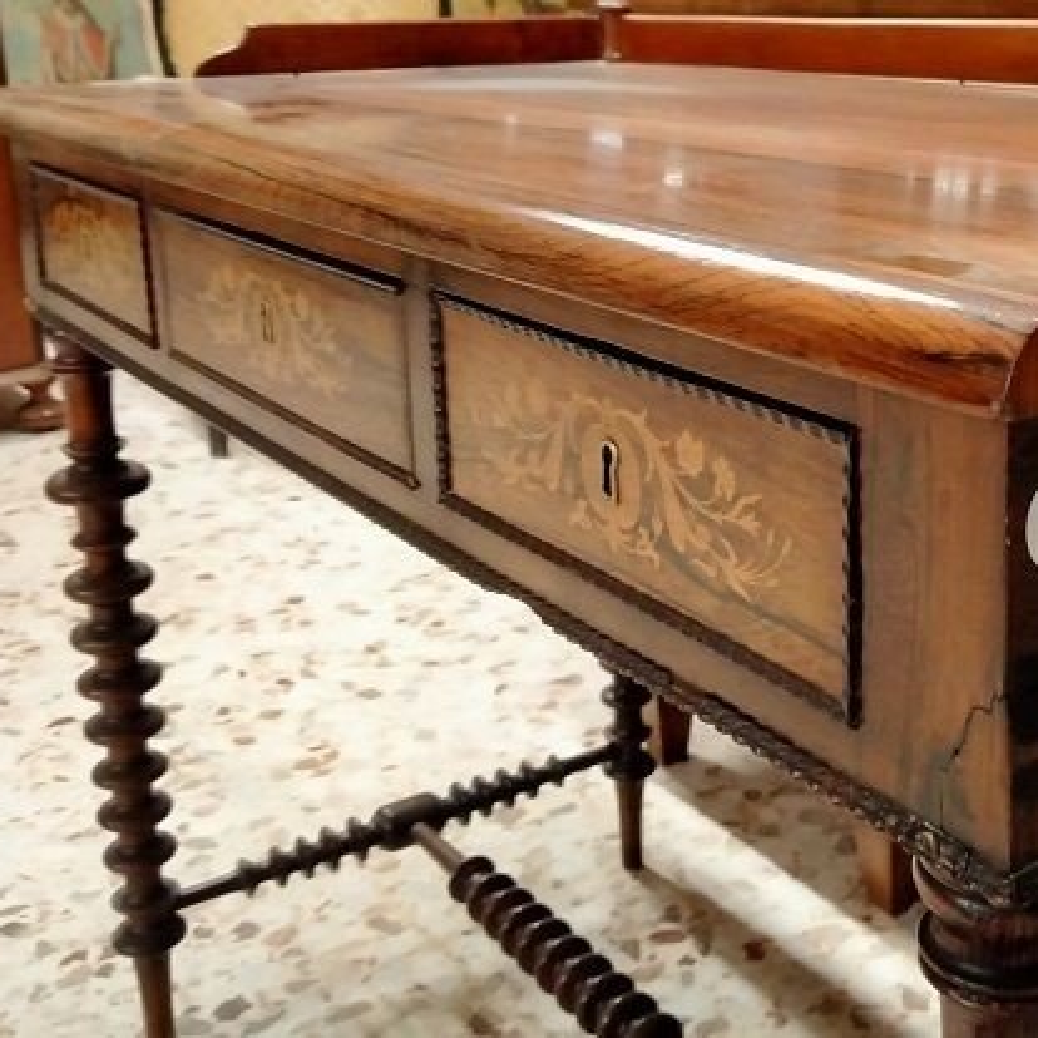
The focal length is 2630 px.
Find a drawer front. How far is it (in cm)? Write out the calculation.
Position in the image: (658, 490)
Opposite edges: (442, 349), (848, 610)
Apparent size = √((848 - 442)² + (610 - 349)²) = 483 px
Actual size ≈ 17.7 cm
Depth = focal length · actual size / apparent size = 2630 · 17.7 / 483 = 96.4 cm
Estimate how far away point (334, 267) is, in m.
1.169
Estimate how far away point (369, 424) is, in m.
1.186
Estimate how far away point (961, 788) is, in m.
0.866
